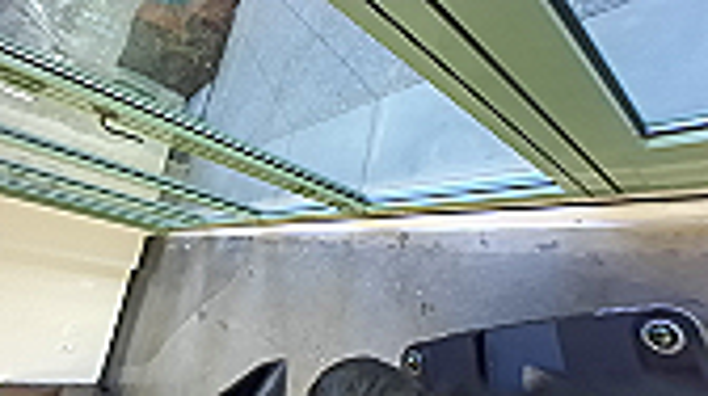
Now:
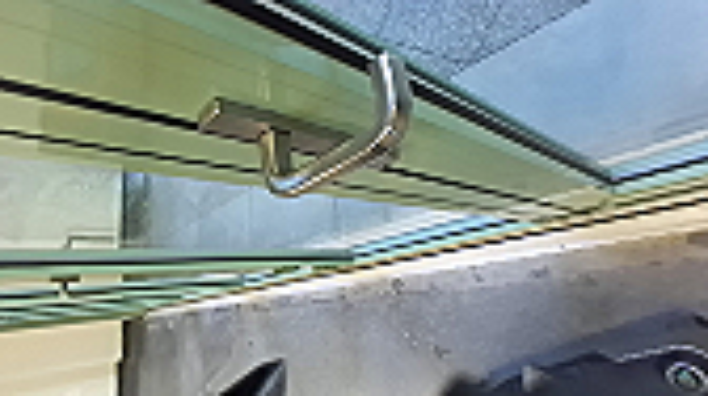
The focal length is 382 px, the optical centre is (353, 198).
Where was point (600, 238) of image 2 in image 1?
[622, 219]
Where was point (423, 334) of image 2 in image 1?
[414, 289]
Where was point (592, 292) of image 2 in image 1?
[596, 272]
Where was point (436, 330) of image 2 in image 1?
[428, 287]
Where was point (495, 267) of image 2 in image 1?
[503, 234]
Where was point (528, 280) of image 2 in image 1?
[534, 251]
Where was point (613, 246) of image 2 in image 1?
[632, 229]
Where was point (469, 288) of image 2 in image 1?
[472, 251]
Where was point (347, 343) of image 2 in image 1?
[340, 286]
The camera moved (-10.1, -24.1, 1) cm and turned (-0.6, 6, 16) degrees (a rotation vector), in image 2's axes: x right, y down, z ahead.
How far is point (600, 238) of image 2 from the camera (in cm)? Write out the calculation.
Same point in image 1: (622, 219)
Lens distortion: small
With the camera's turn undone = (622, 219) rotated by (0.6, -6, -16) degrees = (562, 149)
Disparity in y = 149 - 238 = -89 px
Pixels from centre = 149 - 198 = -49 px
Depth = (focal length * move down - pixels from centre * move ahead) / disparity = (382 * (-24.1) - (-49) * 1) / (-89) = (-9206.2 - (-49)) / (-89) = -9157.2 / (-89) = 102.9 cm
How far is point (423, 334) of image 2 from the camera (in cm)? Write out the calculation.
Same point in image 1: (414, 289)
Lens distortion: small
With the camera's turn undone = (414, 289) rotated by (0.6, -6, -16) degrees = (396, 269)
Disparity in y = 269 - 334 = -65 px
Pixels from centre = 269 - 198 = 71 px
Depth = (focal length * move down - pixels from centre * move ahead) / disparity = (382 * (-24.1) - 71 * 1) / (-65) = (-9206.2 - 71) / (-65) = -9277.2 / (-65) = 142.7 cm
